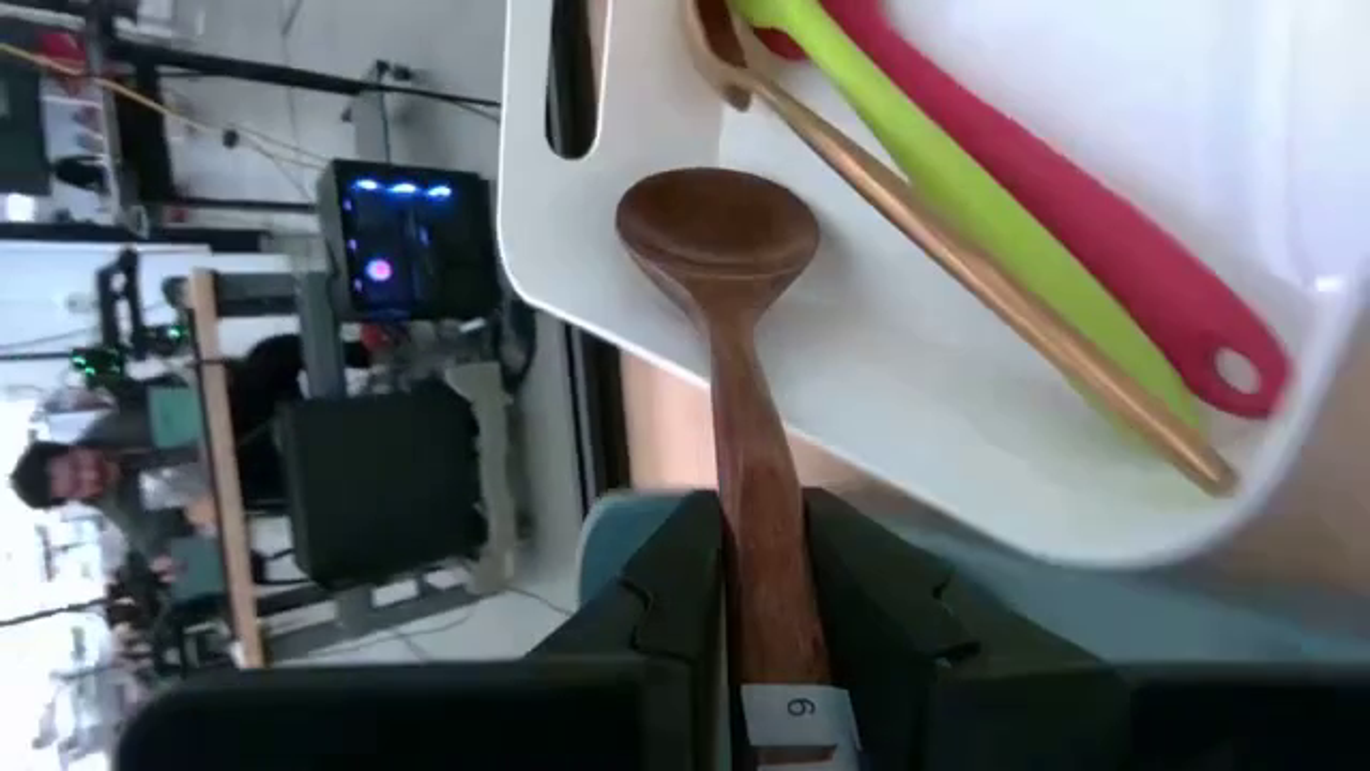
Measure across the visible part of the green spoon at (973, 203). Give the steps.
Real size ≈ 1.1 cm
Edge pixels: (954, 223), (994, 182)
Size in pixels = √((994 − 954)² + (223 − 182)²) = 57 px
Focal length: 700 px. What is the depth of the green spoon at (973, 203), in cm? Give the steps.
Distance from the camera = focal length × real size / size in pixels = 700 × 1.1 / 57 = 13.5 cm
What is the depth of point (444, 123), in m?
2.61
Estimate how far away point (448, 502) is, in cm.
233.8
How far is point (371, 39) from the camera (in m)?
3.07
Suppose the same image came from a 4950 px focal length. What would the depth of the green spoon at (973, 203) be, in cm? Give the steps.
Distance from the camera = focal length × real size / size in pixels = 4950 × 1.1 / 57 = 95.5 cm
